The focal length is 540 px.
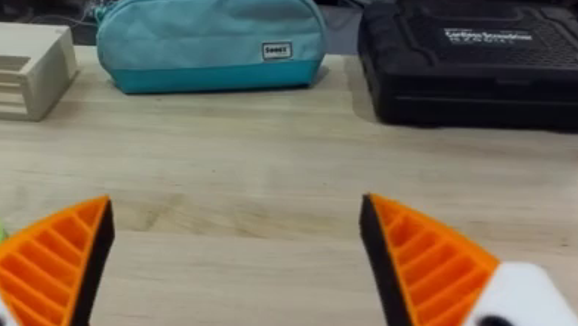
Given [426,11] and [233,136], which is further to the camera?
[426,11]

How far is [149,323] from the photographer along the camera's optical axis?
1.084 ft

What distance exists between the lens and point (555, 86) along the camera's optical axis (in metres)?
0.51

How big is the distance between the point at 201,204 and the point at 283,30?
22.7 cm

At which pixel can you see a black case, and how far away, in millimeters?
(503, 62), 513 millimeters

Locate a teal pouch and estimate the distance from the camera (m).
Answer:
(210, 33), 0.542 m

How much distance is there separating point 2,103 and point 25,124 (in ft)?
0.12

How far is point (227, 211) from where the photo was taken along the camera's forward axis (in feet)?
1.38

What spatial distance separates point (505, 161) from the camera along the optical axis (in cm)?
49.7

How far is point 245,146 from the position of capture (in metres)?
0.49

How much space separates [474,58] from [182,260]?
327 millimetres

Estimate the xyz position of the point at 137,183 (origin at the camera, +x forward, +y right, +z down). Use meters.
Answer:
(0.438, -0.126, 0.017)

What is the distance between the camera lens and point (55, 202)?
0.41 m

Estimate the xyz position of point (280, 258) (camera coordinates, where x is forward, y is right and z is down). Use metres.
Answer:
(0.384, -0.006, 0.068)

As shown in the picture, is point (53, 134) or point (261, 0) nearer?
point (53, 134)

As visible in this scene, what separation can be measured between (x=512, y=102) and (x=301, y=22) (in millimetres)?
215

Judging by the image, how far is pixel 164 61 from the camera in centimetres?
53.9

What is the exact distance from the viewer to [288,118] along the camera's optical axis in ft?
1.75

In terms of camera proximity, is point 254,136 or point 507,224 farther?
point 254,136
